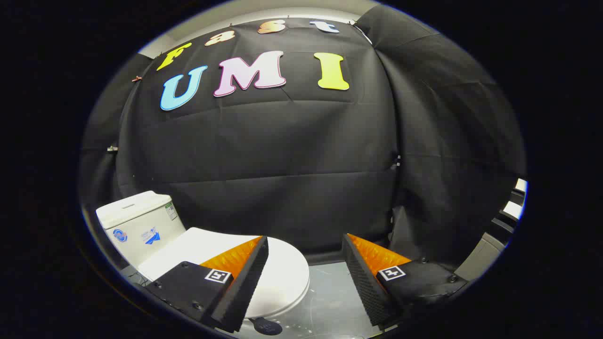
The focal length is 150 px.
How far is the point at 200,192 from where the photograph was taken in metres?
0.627

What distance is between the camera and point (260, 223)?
0.698 metres

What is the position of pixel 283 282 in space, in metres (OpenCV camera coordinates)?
(-0.045, 0.254, 0.243)

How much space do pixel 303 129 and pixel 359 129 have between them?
27.2 centimetres

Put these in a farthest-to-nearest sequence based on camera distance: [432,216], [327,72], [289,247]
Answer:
[327,72], [432,216], [289,247]

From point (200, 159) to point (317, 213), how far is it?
2.096 feet

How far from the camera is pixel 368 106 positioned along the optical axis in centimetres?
66.4

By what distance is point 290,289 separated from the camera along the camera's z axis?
0.725 ft

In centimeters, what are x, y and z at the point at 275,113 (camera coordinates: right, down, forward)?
(-13.1, -31.5, 62.5)

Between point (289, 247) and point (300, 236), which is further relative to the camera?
point (300, 236)

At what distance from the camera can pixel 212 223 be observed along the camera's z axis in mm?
661

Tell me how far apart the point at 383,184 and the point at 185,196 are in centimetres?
104.4

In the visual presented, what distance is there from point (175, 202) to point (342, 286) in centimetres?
98.3

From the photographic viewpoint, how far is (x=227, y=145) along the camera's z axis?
0.619 metres

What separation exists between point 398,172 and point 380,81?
59.7cm

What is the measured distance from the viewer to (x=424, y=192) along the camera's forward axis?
0.583m

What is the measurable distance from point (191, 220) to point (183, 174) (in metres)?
0.287

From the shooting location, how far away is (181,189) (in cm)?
60.4

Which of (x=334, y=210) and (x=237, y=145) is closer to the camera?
(x=237, y=145)

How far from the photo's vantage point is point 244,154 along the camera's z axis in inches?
25.07

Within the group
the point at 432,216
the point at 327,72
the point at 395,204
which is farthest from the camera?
the point at 395,204

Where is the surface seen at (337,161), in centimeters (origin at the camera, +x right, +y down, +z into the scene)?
(14.9, -7.7, 69.7)
